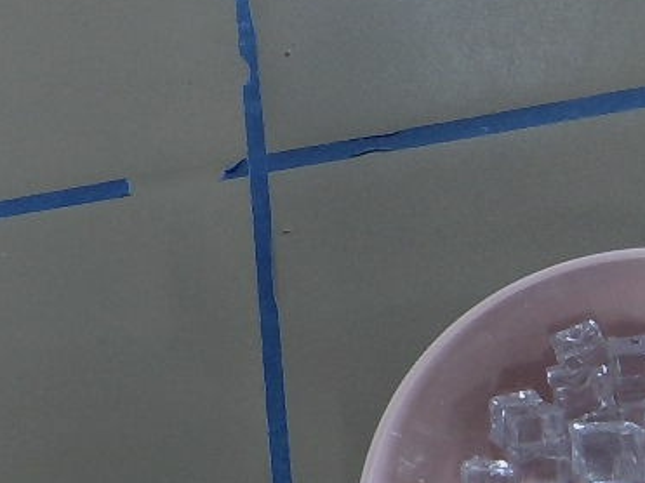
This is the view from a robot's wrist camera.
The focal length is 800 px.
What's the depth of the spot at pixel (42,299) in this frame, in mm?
424 mm from the camera.
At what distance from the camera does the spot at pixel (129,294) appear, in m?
I'd estimate 0.41 m.
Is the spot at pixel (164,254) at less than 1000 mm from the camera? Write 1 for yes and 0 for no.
1
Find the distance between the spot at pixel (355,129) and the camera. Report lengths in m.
Approximately 0.41 m.
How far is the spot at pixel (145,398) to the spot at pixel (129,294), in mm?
Close to 55 mm.
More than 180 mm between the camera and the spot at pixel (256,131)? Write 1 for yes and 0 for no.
1
